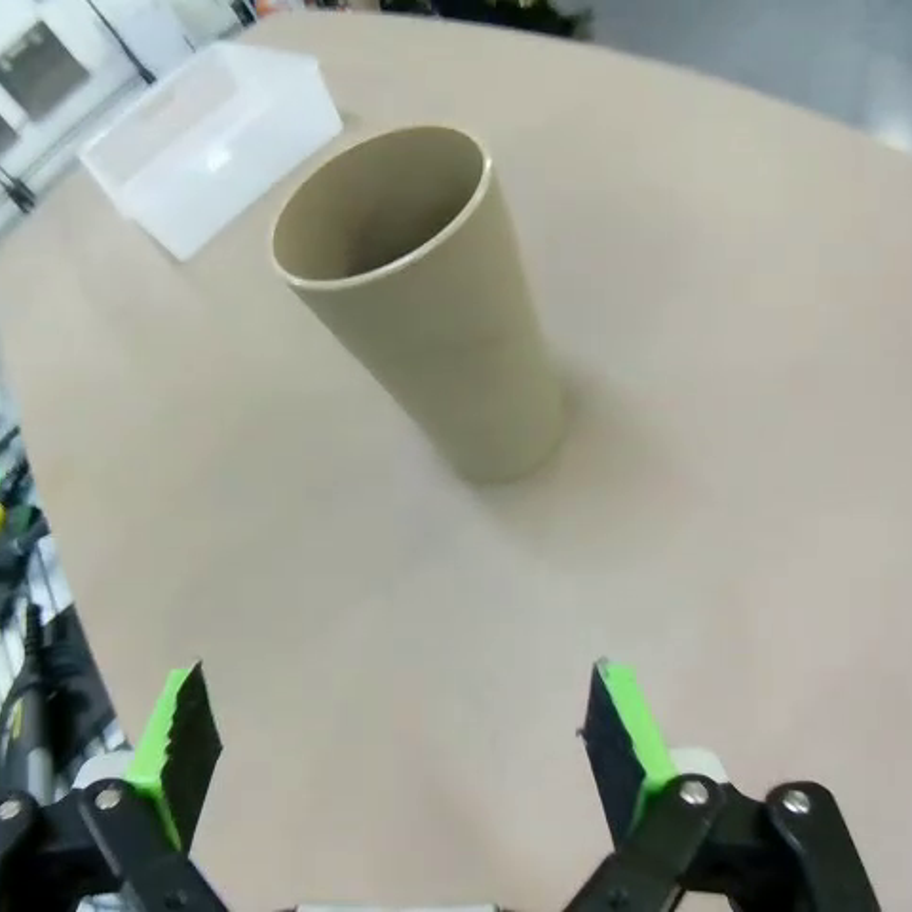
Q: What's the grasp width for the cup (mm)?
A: roughly 75 millimetres
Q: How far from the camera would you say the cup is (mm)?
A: Close to 219 millimetres.
